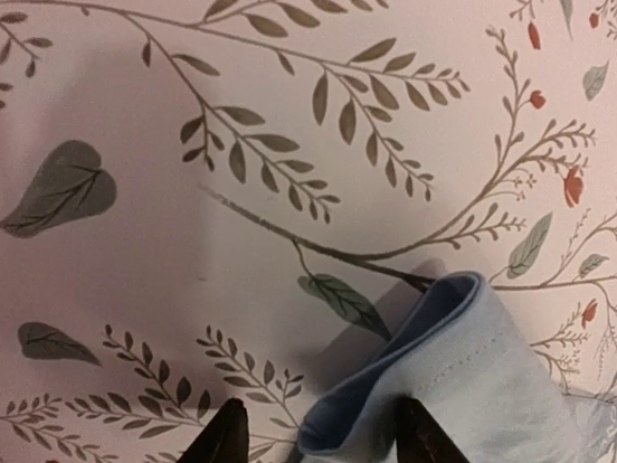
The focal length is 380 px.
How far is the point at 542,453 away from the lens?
0.115m

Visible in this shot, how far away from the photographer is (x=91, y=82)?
72mm

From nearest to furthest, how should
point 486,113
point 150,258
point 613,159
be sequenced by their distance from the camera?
point 150,258, point 486,113, point 613,159

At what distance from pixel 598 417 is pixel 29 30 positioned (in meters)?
0.328

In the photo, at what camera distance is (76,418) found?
8.7 centimetres

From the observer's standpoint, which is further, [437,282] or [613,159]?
[613,159]

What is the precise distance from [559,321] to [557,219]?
5.1 cm

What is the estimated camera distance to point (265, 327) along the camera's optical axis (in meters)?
0.098

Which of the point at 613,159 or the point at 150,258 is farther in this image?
the point at 613,159

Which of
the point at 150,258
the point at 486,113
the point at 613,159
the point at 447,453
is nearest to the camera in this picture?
the point at 447,453

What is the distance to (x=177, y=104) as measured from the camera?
79 mm

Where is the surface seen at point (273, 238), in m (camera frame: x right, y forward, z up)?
(-0.009, 0.094, -0.002)

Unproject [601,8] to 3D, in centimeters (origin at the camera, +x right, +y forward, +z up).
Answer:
(13.4, 11.7, 10.2)

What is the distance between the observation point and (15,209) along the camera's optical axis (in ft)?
0.235

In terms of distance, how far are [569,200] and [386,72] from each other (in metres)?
0.097

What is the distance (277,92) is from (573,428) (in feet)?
0.548

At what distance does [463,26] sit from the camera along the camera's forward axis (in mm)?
97

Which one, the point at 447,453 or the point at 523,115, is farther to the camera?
the point at 523,115

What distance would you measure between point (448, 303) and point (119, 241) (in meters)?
0.091

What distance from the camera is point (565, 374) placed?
6.27 inches

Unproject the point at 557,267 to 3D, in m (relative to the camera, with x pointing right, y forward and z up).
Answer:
(0.103, 0.135, -0.016)

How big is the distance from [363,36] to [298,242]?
0.056m

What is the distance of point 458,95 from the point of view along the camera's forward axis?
0.102m
